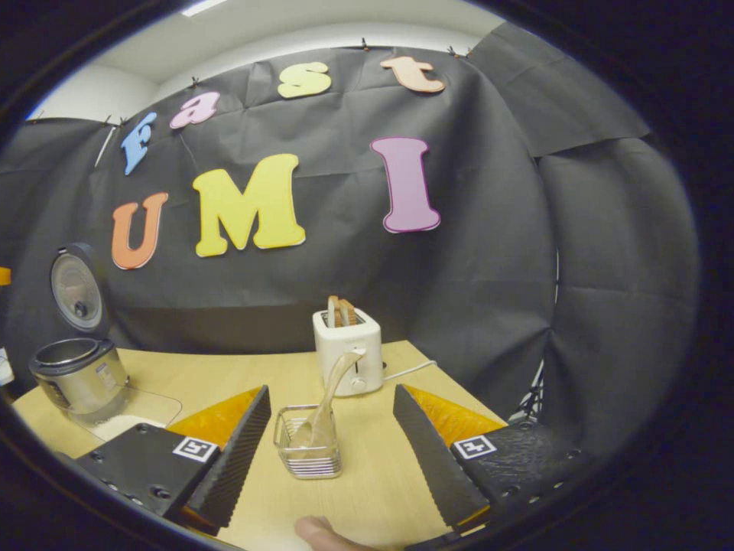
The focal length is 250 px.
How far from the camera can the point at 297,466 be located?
0.192 metres

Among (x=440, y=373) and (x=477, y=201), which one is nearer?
(x=440, y=373)

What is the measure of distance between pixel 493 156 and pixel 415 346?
0.698 metres

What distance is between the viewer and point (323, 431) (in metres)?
0.214

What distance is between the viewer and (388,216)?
0.622 m

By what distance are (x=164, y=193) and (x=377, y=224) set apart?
0.744 m

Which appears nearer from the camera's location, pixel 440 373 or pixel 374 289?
pixel 440 373

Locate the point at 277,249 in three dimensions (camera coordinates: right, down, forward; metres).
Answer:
(-0.235, -0.084, 0.635)

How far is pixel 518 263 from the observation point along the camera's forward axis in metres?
0.617

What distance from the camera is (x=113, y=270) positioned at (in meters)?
0.586

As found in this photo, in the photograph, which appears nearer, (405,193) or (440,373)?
(440,373)

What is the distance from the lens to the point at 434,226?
0.625m

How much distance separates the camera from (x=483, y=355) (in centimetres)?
61.4

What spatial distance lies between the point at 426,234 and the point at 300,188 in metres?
0.361

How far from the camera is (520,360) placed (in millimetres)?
577

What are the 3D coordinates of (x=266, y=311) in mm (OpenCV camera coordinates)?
(-272, 109, 639)

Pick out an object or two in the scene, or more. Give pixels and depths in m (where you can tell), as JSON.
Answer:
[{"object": "cooker", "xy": [80, 376]}, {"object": "wire chopstick holder", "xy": [308, 453]}, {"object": "wooden spoon", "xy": [335, 383]}, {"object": "white toaster", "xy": [336, 343], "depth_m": 0.418}]

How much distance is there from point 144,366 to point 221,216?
584 millimetres
